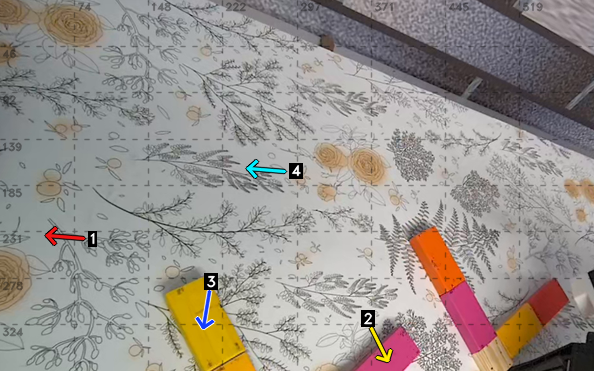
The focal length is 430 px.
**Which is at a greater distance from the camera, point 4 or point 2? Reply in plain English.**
Comparing how far point 4 and point 2 are from the camera, the farther is point 4.

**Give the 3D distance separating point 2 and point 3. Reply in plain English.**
Measured point to point, point 2 and point 3 are 142 mm apart.

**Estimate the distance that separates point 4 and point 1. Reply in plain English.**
The estimated distance from point 1 to point 4 is 145 mm.

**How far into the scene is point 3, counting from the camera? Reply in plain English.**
The distance between the lens and point 3 is 318 mm.

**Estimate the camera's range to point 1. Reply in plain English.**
From the lens, point 1 is about 338 mm away.

